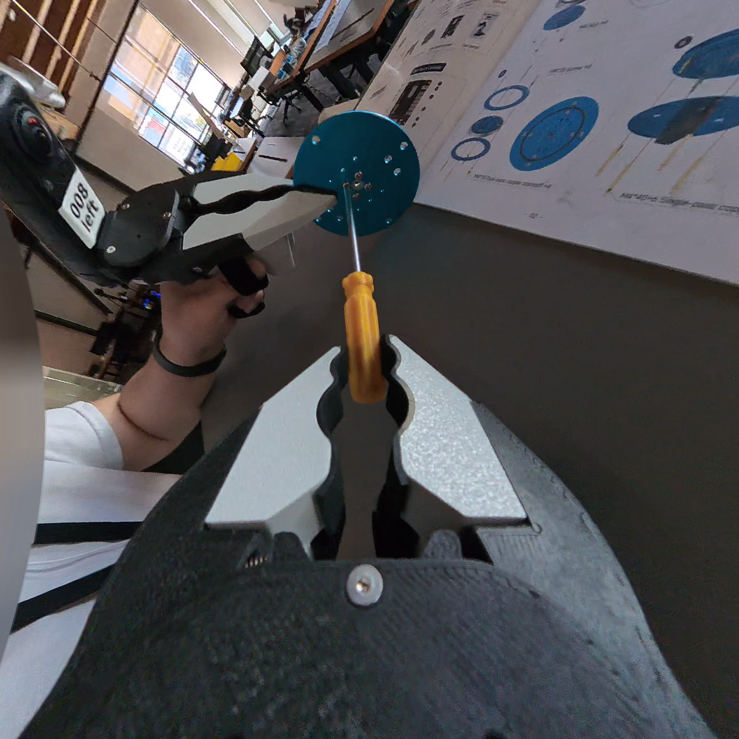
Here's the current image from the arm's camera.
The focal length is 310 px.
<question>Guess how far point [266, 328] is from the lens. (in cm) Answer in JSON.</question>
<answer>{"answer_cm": 32.0}</answer>
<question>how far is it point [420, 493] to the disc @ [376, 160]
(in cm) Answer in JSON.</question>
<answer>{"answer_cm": 19.2}</answer>
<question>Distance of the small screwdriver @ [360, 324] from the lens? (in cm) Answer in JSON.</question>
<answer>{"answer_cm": 14.8}</answer>
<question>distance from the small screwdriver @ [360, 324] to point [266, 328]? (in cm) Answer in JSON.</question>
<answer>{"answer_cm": 20.0}</answer>
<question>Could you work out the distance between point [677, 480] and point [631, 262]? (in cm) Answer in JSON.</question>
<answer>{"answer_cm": 7.7}</answer>
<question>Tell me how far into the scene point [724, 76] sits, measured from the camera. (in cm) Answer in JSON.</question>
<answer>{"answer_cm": 11.4}</answer>
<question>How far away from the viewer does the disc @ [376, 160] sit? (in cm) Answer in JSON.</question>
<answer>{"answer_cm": 18.6}</answer>
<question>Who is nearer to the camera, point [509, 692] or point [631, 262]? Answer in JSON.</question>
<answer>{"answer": "point [509, 692]"}</answer>
